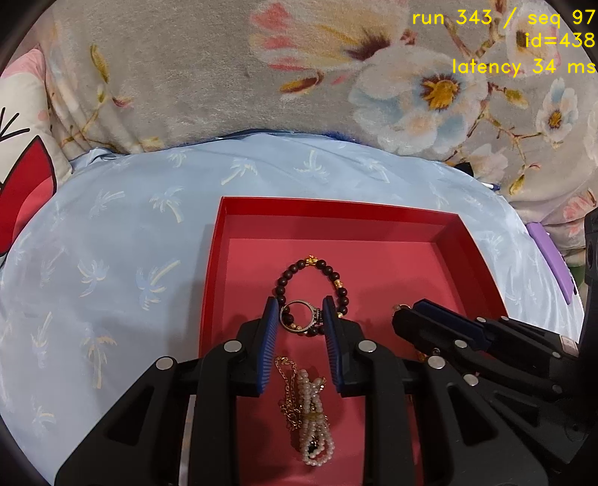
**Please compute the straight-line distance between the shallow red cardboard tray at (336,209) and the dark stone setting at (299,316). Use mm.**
Approximately 92 millimeters

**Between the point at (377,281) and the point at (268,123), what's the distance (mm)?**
Approximately 255 millimeters

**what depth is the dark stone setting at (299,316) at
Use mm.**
Approximately 169 millimeters

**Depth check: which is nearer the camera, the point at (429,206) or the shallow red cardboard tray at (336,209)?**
The shallow red cardboard tray at (336,209)

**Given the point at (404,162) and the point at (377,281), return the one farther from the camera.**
The point at (404,162)

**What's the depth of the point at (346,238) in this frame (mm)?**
Approximately 220 millimeters

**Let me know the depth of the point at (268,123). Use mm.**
Approximately 297 millimeters

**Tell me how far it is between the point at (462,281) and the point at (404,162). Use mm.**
Approximately 201 millimeters

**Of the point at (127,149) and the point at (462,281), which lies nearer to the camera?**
The point at (462,281)

